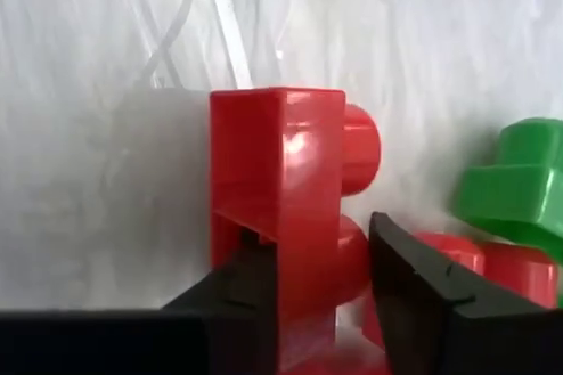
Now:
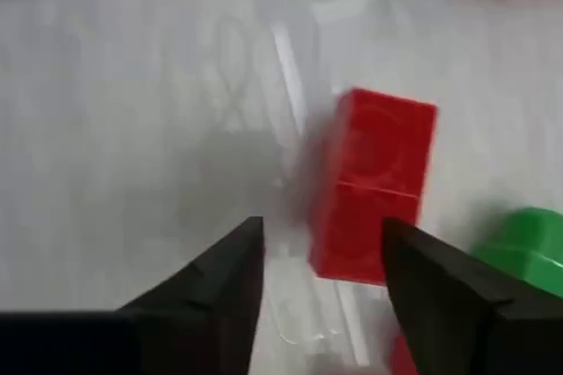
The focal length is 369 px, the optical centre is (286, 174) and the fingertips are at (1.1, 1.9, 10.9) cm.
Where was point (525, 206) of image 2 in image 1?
[525, 118]
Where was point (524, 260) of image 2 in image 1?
[540, 175]
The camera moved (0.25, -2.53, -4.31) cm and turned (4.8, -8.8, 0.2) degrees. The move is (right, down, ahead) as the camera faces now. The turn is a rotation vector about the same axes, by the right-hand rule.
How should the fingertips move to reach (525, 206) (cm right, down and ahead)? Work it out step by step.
In image 1: (525, 118)
Lens distortion: small
Corrected for the turn = (525, 118) rotated by (-4.8, 8.8, -0.2) degrees = (612, 143)
Shift in x = 612 − 525 = 87 px
Pixels from centre = 612 − 286 = 326 px
Depth = (focal length × move right − pixels from centre × move ahead) / shift = (369 × 0.25 − 326 × (-4.31)) / 87 = (92.25 − (-1405.06)) / 87 = 1497.31 / 87 = 17.2 cm
Right of the camera ≈ 11.3 cm
Down from the camera ≈ 1.5 cm
From the fingertips = (right, down, depth) − fingertips = (11.3, 1.5, 17.2) − (1.1, 1.9, 10.9) = (10.2, -0.4, 6.3) cm
Between the fingers? no
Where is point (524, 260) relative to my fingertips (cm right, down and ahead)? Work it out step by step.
In image 1: (540, 175)
Lens distortion: small
Corrected for the turn = (540, 175) rotated by (-4.8, 8.8, -0.2) degrees = (636, 207)
Shift in x = 636 − 524 = 112 px
Pixels from centre = 636 − 286 = 350 px
Depth = (focal length × move right − pixels from centre × move ahead) / shift = (369 × 0.25 − 350 × (-4.31)) / 112 = (92.25 − (-1508.5)) / 112 = 1600.75 / 112 = 14.3 cm
Right of the camera = (x − centre x) × depth / focal length = (524 − 286) × 14.3 / 369 = 9.2 cm
Down from the camera = (y − centre y) × depth / focal length = (260 − 174) × 14.3 / 369 = 3.3 cm
From the fingertips = (right, down, depth) − fingertips = (9.2, 3.3, 14.3) − (1.1, 1.9, 10.9) = (8.1, 1.4, 3.4) cm
Between the fingers? no
